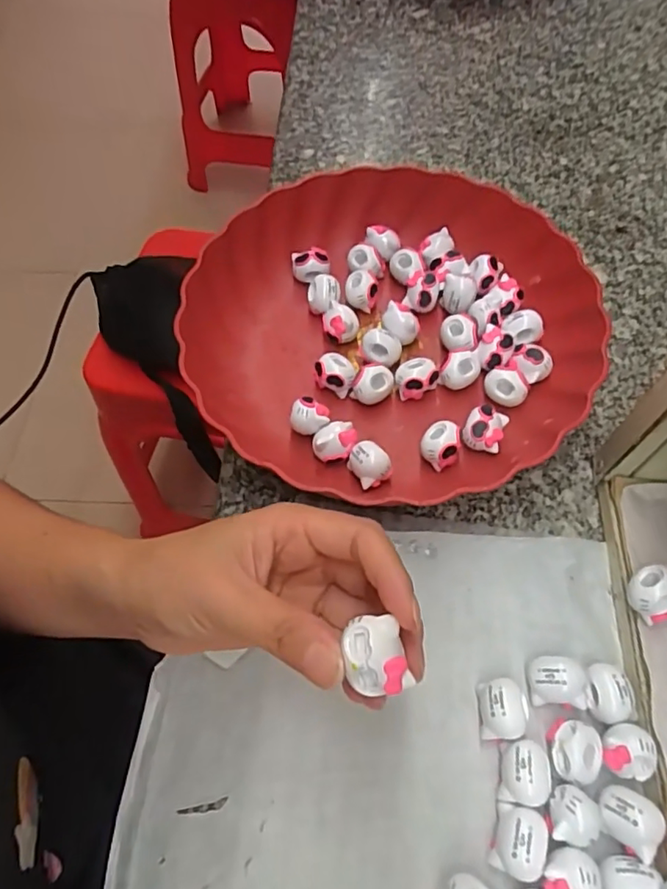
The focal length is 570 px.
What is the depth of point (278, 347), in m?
0.332
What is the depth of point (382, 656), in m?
0.184
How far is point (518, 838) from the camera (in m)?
0.229
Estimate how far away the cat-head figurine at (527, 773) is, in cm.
24.9
